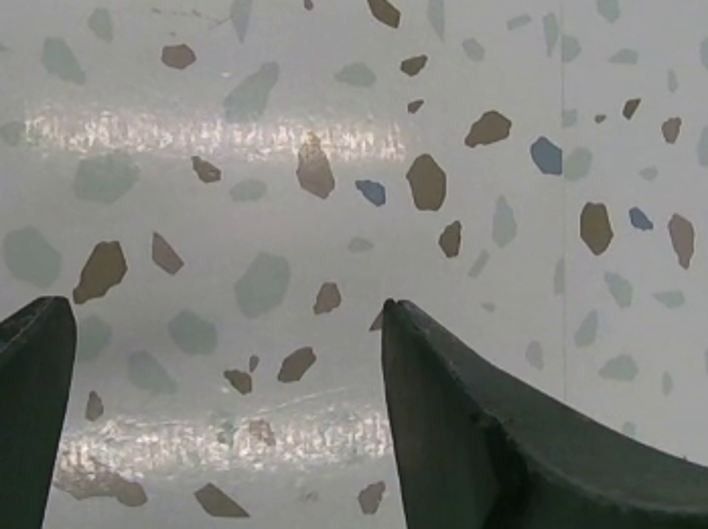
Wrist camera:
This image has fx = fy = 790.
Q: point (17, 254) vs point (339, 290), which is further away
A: point (339, 290)
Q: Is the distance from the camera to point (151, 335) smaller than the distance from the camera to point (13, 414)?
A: no
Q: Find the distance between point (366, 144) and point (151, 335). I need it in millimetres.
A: 91 mm
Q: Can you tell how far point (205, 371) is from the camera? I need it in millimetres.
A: 240 mm
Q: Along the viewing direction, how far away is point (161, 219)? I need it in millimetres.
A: 232 mm
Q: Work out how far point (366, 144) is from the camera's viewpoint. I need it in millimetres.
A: 258 mm
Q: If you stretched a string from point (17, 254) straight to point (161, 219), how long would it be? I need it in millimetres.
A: 42 mm
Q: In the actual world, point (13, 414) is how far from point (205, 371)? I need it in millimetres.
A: 133 mm
